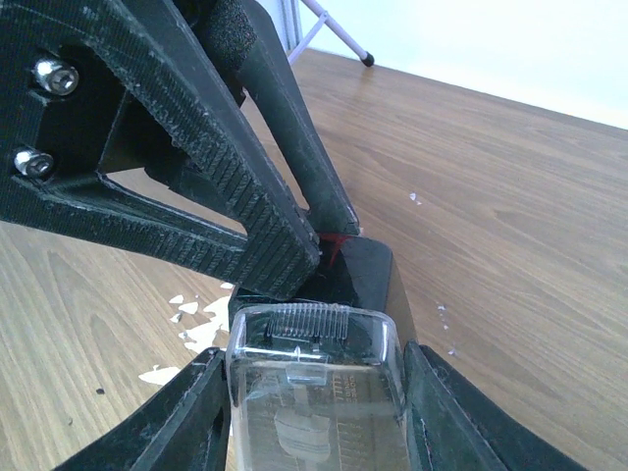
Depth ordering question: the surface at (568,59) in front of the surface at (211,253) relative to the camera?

no

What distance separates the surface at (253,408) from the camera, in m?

0.091 m

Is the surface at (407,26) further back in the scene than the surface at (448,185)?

yes

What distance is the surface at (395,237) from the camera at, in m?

0.372 m

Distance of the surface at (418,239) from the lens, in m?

0.366 m

